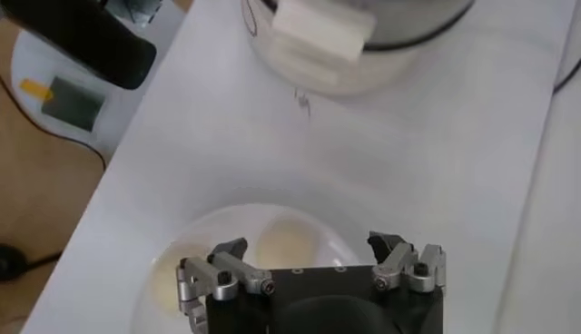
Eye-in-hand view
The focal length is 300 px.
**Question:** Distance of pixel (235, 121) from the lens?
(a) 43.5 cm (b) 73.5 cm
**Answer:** a

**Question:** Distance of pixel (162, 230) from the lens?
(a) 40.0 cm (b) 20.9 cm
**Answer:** a

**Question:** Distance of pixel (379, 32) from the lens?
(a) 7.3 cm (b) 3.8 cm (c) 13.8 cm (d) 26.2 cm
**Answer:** d

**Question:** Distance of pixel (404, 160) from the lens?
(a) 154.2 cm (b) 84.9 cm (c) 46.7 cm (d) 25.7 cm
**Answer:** c

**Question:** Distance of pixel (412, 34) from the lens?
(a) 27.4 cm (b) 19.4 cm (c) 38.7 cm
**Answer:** a

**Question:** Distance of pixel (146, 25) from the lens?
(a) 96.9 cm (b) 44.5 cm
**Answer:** a

